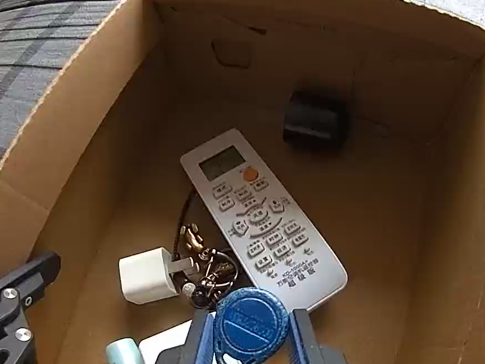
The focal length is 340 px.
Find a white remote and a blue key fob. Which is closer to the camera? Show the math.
White remote: pixel (260, 219), depth ≈ 20.1 cm
Blue key fob: pixel (250, 328), depth ≈ 11.6 cm
Compare the depths: 11.6 < 20.1
Closer to the camera: blue key fob
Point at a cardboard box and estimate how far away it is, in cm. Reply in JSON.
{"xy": [451, 246], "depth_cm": 15.3}
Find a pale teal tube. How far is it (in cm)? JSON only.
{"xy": [124, 361], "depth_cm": 17.9}
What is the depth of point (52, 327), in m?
0.195
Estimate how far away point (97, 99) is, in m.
0.171
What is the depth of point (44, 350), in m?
0.189
